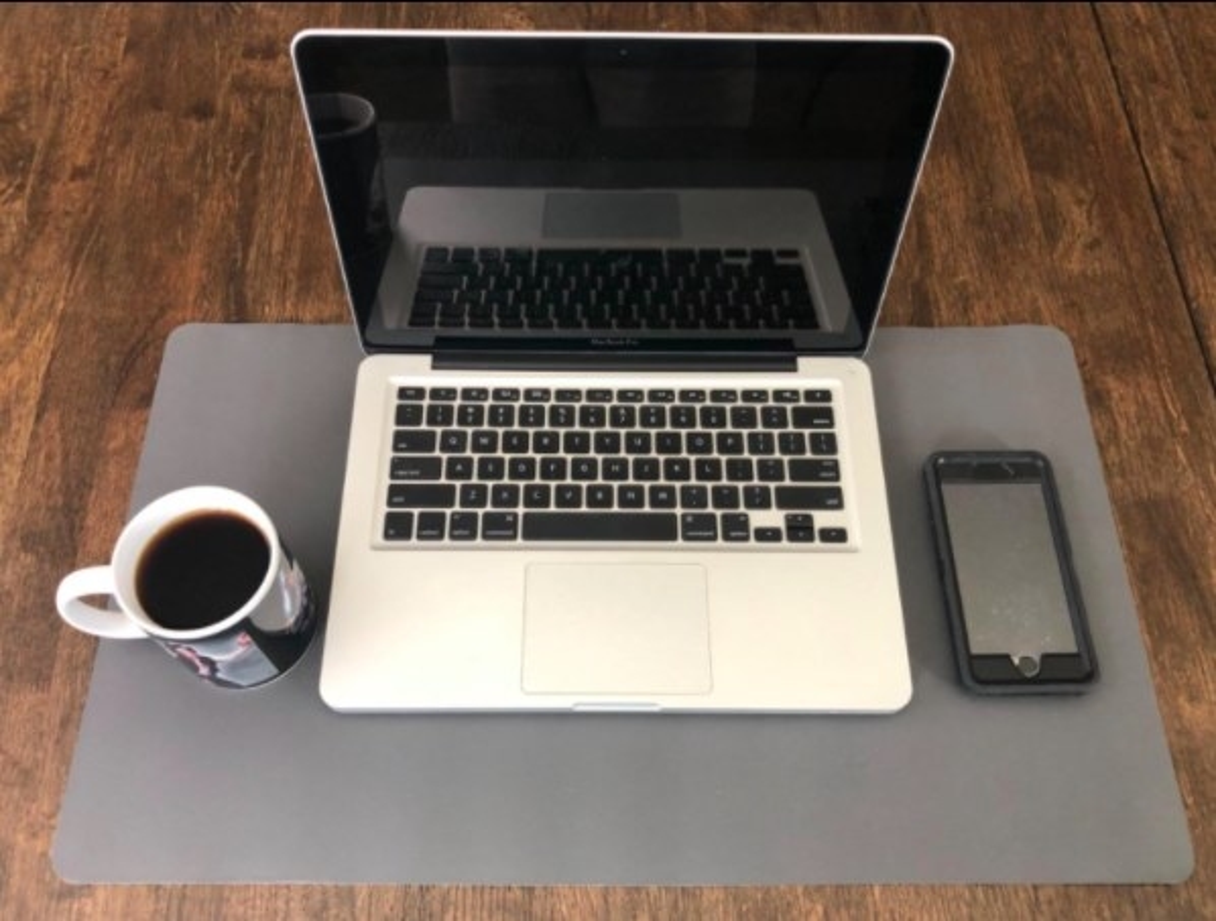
- In the actual world, the white coffee mug at <200, 588> is how far from the laptop at <615, 366> (centimeters)?
= 27.3
- Estimate how far from the lens the white coffee mug is. (Unit: centimeters)
= 78.5
- Which is at less depth: the black smartphone at <1007, 574> or point <1027, 261>?
= black smartphone at <1007, 574>
- Estimate the distance from the camera to the grey desk mat. (Unit: centimeters)
= 81.4
- Tell me the distance between the camera and the laptop at <615, 366>. (Unit: centimeters)
= 90.7
- Can you see whether the laptop keyboard at <613, 468> or point <188, 141> is farther from the camera?
= point <188, 141>
- distance from camera to point <820, 259> (centimeters)?
= 88.0
